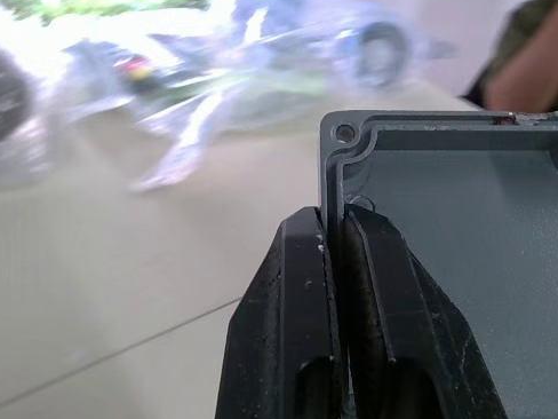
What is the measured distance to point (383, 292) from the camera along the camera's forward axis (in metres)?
0.065

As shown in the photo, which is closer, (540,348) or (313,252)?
(313,252)

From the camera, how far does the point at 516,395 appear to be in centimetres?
10.2

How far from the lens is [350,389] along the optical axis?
78 millimetres

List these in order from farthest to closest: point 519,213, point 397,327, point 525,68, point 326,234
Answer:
point 525,68 > point 519,213 > point 326,234 > point 397,327

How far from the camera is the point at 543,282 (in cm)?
10.4

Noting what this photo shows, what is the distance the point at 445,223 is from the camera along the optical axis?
106 mm

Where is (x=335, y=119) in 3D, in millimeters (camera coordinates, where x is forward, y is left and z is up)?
(101, -13, 20)

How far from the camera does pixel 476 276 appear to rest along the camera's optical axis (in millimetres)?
105

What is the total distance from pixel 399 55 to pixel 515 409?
1.750 feet

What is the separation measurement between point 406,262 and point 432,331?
12 mm

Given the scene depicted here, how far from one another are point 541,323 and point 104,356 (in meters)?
0.225

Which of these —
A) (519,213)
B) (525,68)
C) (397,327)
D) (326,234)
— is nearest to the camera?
(397,327)

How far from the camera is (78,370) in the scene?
246mm

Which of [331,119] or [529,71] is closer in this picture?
[331,119]

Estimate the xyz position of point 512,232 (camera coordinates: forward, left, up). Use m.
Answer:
(0.106, -0.056, -0.006)

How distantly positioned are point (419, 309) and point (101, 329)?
0.803 feet

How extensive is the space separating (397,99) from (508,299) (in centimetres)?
50.7

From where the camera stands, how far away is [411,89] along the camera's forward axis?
0.618m

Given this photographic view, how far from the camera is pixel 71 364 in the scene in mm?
248

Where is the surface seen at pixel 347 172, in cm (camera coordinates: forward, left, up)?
(10.1, -1.5, 0.8)

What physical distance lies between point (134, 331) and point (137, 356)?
0.017 meters

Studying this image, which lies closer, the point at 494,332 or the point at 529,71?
the point at 494,332
